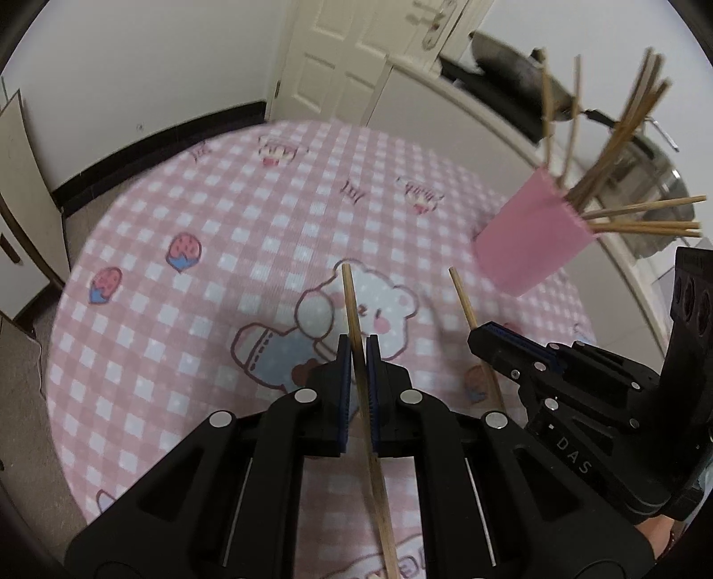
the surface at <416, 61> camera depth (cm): 45
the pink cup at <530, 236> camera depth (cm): 19
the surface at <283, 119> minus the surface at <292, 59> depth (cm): 30
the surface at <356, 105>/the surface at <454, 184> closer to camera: surface at <454, 184>
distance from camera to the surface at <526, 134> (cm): 40
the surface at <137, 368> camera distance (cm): 11
